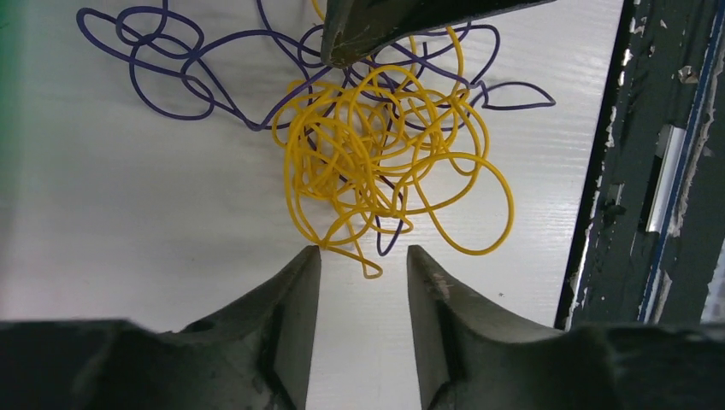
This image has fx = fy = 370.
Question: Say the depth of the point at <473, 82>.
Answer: Approximately 19.7 centimeters

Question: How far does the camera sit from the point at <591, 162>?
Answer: Approximately 22.7 centimeters

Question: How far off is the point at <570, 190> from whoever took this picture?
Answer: Approximately 22.9 centimeters

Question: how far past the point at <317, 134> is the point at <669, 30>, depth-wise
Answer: Approximately 4.0 centimeters

